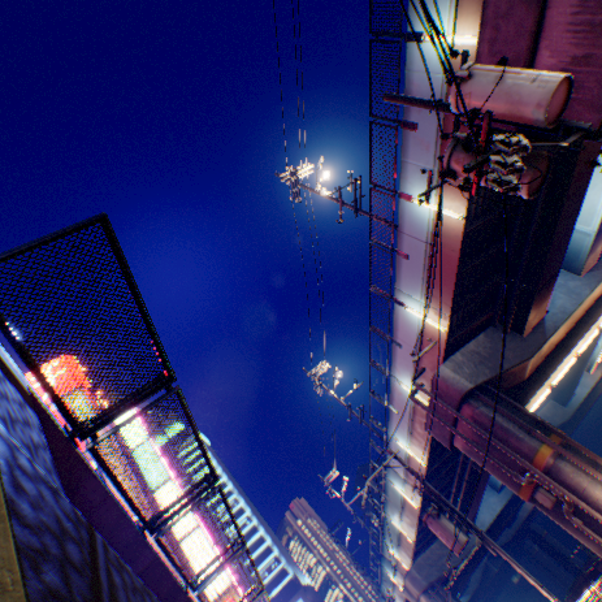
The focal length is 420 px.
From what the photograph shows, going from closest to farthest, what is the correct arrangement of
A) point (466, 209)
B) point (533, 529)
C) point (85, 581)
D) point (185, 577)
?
point (85, 581)
point (185, 577)
point (466, 209)
point (533, 529)

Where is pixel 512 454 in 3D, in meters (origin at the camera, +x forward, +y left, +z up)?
(15.68, -7.51, -5.30)

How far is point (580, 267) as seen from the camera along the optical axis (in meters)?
20.2

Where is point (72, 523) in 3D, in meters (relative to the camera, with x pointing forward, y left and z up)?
(2.34, 1.23, -1.17)

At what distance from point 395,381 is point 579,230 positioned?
11.0m

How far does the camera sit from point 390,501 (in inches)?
1157

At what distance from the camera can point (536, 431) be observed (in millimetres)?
15375

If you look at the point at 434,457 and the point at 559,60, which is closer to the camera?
the point at 559,60

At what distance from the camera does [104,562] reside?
8.47ft

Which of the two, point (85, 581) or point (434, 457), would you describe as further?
point (434, 457)

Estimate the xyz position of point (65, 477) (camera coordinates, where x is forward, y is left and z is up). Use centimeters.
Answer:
(490, 267, -196)

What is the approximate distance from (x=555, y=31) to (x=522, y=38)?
0.63 metres

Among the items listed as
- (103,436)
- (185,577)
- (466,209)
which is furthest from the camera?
(466,209)

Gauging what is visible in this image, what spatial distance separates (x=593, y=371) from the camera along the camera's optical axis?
42557 mm

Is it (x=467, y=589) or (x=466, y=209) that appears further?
(x=467, y=589)

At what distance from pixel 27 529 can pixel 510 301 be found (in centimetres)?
1833

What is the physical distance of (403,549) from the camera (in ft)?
106

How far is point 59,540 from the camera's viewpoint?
1974 millimetres

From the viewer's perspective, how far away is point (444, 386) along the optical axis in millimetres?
17095

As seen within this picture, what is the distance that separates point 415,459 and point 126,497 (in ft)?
68.3

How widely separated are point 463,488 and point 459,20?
2638 cm

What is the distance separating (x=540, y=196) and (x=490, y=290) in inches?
201

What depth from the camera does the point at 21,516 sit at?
1.67m
